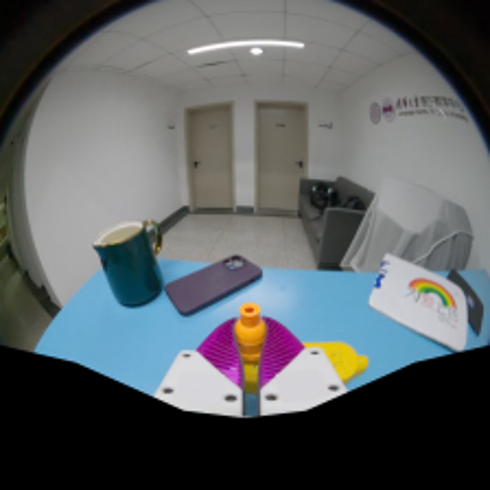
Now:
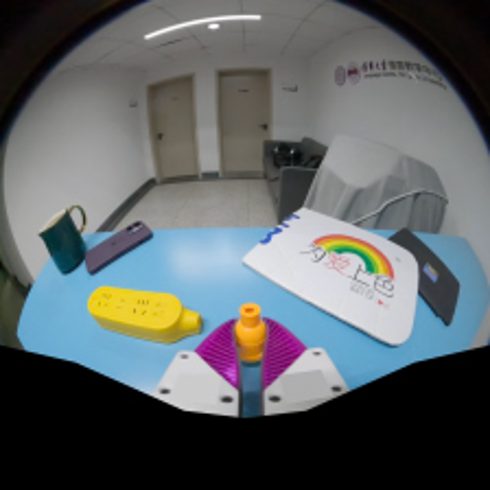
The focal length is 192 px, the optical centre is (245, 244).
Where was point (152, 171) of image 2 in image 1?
[185, 199]
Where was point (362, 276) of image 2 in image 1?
[441, 310]
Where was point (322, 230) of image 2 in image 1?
[410, 275]
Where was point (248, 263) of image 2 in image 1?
[372, 305]
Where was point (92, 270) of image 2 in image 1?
[187, 311]
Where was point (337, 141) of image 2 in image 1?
[387, 185]
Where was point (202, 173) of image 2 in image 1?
[237, 207]
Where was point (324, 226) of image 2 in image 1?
[409, 271]
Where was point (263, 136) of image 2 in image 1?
[299, 174]
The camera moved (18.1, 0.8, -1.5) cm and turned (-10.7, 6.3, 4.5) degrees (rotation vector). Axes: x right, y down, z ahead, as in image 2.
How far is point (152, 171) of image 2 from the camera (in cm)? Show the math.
In image 1: (185, 199)
Lens distortion: too large to triangulate
Depth: about 318.1 cm
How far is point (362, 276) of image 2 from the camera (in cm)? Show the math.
In image 1: (441, 310)
Lens distortion: too large to triangulate
Depth: about 24.8 cm
